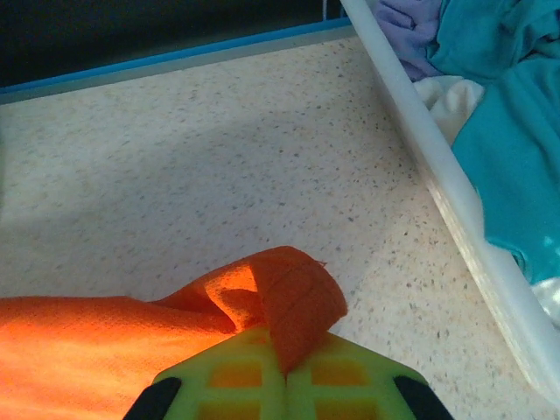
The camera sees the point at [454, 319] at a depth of ten inches.
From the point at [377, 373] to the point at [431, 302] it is eight inches.
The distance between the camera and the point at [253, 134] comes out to twelve inches.
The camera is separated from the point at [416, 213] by eleven inches.
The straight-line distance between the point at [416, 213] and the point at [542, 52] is six inches.
